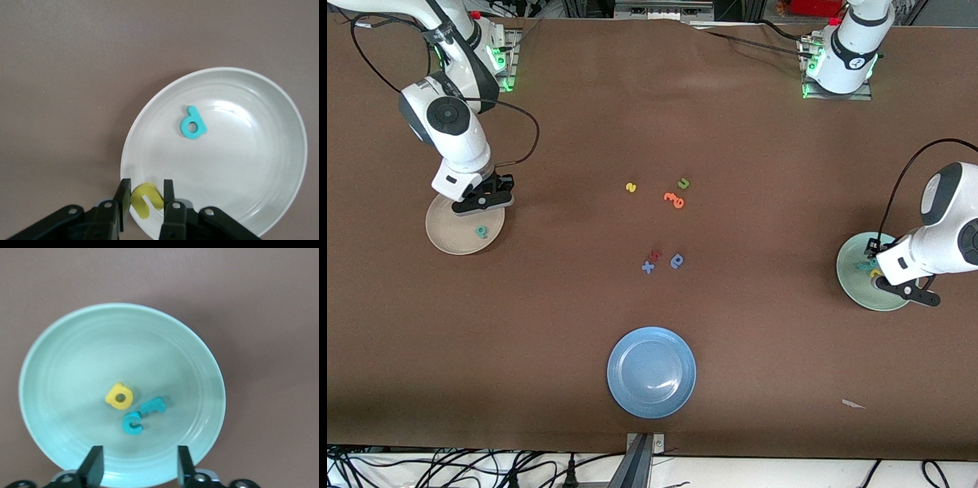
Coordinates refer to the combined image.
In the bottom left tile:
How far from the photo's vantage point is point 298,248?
0.661 ft

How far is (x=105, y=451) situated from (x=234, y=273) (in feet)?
0.744

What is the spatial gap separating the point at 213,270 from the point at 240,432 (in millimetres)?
174

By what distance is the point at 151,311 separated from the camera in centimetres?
19.1

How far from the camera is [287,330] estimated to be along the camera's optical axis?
22.3 centimetres

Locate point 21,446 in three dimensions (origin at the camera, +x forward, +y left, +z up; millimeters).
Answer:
(259, 161, -92)

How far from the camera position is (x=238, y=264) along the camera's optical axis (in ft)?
0.671

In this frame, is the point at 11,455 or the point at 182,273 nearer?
the point at 182,273

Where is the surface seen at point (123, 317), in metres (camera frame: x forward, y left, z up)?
(0.201, 0.032, 0.044)

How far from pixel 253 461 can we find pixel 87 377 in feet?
0.706

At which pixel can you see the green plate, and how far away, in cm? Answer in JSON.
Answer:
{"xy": [82, 350], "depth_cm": 21.8}

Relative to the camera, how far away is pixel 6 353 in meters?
0.225

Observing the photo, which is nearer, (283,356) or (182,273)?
(182,273)

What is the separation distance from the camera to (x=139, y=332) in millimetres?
211

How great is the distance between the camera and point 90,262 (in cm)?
20.1

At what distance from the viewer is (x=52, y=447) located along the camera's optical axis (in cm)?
23.5

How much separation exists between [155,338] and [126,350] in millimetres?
31

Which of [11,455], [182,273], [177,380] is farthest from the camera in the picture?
[11,455]
